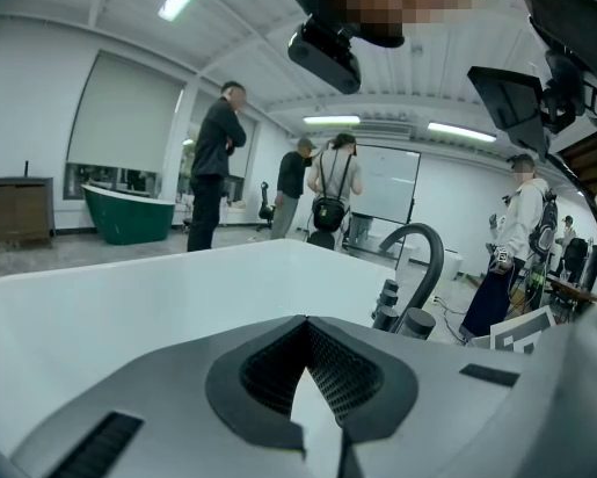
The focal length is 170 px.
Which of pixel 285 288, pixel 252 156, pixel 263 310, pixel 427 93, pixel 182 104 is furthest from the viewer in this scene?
pixel 252 156

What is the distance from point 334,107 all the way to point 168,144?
3039 millimetres

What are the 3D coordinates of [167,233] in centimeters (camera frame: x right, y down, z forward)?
(-175.9, -5.5, 204.4)

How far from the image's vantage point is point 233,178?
3.624 metres

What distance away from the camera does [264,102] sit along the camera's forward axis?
308.4 cm

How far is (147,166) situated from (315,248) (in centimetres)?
291.2

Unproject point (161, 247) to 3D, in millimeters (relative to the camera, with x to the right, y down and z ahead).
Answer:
(-1646, 119, 1809)

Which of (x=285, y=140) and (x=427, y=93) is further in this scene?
(x=285, y=140)

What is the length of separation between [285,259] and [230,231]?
2.640 m

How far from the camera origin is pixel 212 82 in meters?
2.256

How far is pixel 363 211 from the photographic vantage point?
6.749 feet

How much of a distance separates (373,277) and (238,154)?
369.7cm

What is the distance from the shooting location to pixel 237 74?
2174 mm

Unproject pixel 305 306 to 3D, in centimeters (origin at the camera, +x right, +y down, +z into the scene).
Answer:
(4.2, 42.3, 105.0)

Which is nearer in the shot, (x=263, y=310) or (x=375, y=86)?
(x=263, y=310)

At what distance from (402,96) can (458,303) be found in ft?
10.105

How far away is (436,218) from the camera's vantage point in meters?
3.121

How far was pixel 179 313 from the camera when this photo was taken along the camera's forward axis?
539mm

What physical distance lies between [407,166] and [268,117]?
3.386m

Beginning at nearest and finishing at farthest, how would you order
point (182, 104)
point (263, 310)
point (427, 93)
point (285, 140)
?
point (263, 310)
point (427, 93)
point (182, 104)
point (285, 140)

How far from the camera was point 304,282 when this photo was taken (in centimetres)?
106.8

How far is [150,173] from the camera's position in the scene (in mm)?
2181

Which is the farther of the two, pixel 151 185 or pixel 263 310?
pixel 151 185
